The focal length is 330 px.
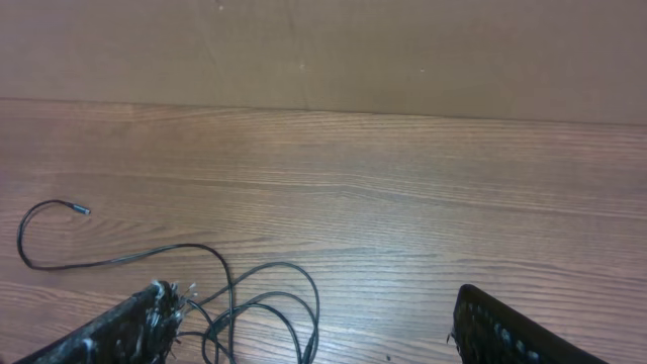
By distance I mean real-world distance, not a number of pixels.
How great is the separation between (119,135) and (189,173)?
0.191m

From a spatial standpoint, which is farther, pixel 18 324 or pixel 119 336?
pixel 18 324

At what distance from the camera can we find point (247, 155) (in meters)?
0.610

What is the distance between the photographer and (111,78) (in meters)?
0.631

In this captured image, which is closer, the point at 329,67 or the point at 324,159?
the point at 329,67

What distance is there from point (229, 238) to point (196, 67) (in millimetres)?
304

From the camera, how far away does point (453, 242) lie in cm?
50.4

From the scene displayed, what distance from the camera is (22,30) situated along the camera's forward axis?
0.551 meters

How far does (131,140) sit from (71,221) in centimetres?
18.5

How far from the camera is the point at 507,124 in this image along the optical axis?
581 millimetres

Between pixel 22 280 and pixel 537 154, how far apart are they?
89.6 centimetres

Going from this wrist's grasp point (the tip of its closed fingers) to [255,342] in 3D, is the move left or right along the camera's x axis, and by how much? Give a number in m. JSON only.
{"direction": "left", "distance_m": 0.094}

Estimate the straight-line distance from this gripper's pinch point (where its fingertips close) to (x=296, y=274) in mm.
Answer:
429

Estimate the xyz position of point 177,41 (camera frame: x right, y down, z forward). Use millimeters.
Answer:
(-231, -224, 527)

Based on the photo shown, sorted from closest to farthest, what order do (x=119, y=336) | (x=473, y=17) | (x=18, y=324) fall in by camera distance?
(x=119, y=336)
(x=473, y=17)
(x=18, y=324)

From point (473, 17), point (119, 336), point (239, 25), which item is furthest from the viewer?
point (239, 25)

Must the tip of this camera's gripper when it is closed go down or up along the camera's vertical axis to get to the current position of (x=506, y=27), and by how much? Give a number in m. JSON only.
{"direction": "up", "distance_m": 0.236}

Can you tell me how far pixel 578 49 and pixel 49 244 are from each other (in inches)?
35.08

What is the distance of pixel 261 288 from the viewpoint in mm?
504

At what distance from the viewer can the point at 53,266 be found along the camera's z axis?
55.4 cm

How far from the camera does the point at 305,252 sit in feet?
1.709

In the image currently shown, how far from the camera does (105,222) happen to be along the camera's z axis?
1.903ft

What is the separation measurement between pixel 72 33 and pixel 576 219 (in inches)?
33.97

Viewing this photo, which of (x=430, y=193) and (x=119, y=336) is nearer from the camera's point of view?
(x=119, y=336)

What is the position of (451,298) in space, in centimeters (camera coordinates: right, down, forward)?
(18.8, 17.0, 47.0)

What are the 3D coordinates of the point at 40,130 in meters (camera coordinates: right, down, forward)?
(-0.594, -0.105, 0.689)

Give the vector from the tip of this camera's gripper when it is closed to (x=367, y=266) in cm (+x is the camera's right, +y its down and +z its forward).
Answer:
(7.2, 9.7, 40.7)
